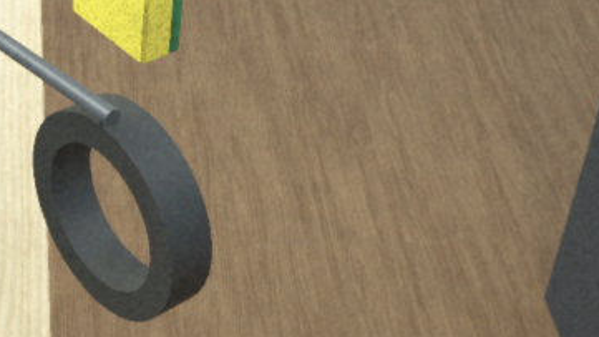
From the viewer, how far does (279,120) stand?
2.817 metres

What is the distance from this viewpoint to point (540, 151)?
9.290 ft

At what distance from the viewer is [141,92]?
9.308 feet

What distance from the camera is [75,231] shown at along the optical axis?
72.5cm

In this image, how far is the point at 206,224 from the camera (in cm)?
66.7
